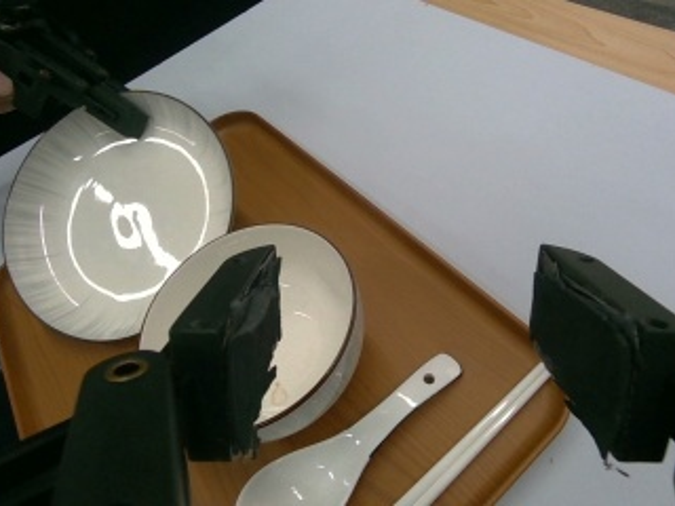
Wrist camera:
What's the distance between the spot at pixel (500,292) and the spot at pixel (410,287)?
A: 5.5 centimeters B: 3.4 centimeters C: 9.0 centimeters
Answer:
A
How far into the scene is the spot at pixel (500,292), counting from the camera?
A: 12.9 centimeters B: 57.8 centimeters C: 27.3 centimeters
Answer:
C
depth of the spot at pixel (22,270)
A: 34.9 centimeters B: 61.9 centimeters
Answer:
A
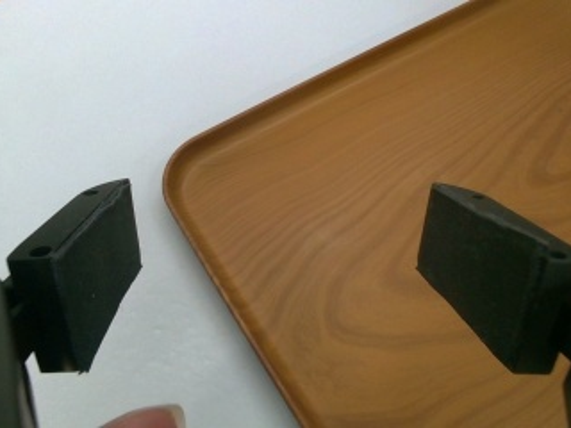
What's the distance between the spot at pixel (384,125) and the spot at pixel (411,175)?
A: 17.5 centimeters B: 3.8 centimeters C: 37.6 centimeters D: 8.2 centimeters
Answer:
B
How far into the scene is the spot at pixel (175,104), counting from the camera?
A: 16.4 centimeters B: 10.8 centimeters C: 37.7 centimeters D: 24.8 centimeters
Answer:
D
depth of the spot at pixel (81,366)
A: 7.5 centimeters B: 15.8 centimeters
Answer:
A
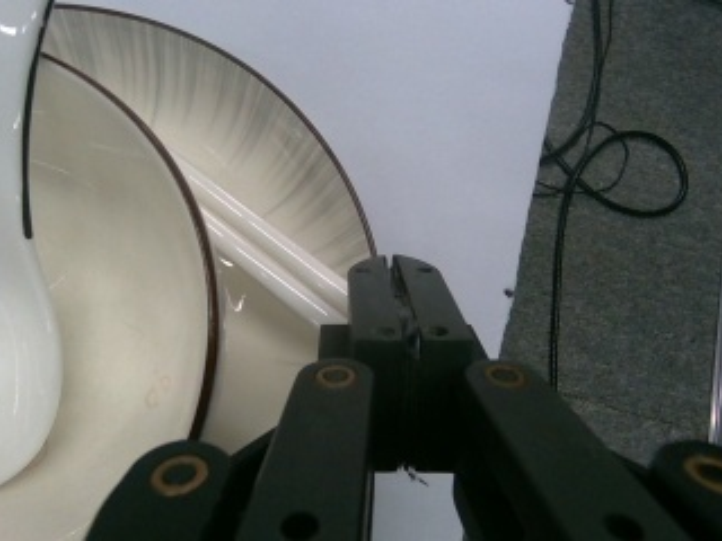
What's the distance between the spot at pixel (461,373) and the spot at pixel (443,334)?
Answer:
0.7 centimeters
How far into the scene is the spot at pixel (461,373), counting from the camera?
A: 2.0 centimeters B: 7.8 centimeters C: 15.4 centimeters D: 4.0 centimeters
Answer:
B
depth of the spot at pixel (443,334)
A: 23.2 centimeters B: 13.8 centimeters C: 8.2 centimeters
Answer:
C
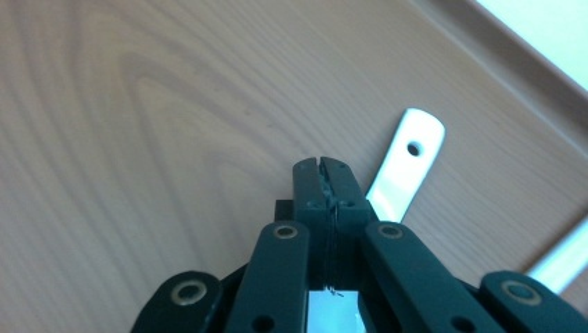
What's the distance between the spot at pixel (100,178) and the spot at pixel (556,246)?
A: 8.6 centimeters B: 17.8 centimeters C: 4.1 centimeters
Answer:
B
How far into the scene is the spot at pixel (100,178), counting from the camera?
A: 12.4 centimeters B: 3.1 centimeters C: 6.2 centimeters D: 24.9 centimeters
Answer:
A
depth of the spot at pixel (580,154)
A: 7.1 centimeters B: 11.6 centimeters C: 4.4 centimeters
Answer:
B
